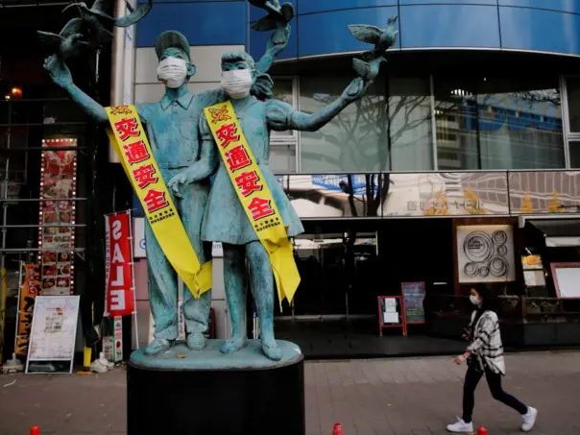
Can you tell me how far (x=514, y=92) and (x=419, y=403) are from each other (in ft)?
31.0

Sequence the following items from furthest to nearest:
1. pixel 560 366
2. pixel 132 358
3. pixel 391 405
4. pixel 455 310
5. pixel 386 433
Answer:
pixel 455 310
pixel 560 366
pixel 391 405
pixel 386 433
pixel 132 358

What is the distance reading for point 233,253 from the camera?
3718 millimetres

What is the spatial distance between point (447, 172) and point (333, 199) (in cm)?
283

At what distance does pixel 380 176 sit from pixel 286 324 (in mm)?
5570

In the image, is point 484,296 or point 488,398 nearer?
point 484,296

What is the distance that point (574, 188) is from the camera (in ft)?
38.6

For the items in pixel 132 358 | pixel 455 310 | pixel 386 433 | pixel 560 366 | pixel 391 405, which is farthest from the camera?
pixel 455 310

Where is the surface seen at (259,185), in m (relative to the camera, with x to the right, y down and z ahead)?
(-0.22, -0.23, 3.56)

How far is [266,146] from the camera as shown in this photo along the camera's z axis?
3.77 m

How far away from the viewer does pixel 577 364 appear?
30.1 ft

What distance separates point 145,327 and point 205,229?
21.9 ft

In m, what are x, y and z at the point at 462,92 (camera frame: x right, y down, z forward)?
(4.62, -3.35, 13.02)

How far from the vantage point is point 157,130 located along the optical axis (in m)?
3.80

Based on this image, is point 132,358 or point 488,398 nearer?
point 132,358

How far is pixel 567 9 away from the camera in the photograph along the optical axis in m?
11.9

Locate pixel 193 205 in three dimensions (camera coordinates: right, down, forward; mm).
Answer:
(-746, -97, 3759)

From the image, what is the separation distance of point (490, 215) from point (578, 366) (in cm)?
387

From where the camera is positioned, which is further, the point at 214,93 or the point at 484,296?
the point at 484,296

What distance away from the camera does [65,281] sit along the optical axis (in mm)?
10134

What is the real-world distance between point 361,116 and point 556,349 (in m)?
7.16

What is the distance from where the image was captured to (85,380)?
8.45 metres

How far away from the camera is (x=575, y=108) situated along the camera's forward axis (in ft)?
42.5
